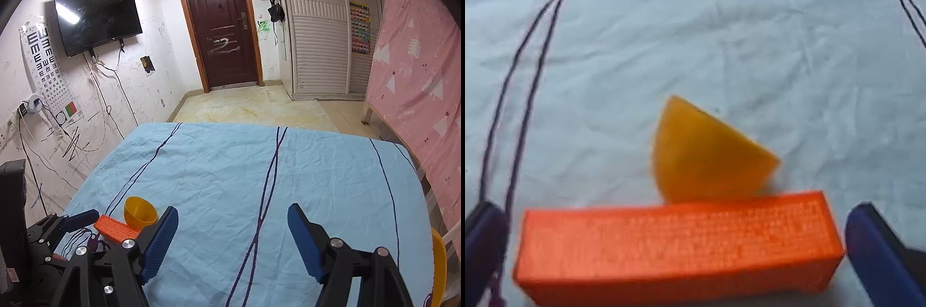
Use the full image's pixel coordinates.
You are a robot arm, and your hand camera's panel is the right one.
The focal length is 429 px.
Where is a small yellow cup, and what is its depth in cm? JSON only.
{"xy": [704, 160], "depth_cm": 12.2}
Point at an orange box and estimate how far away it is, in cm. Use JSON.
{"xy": [679, 256], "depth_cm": 10.6}
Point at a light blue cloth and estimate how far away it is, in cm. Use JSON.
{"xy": [739, 18], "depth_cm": 20.6}
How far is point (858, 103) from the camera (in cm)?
17.7
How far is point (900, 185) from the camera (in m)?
0.152
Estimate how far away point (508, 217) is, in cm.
13.4
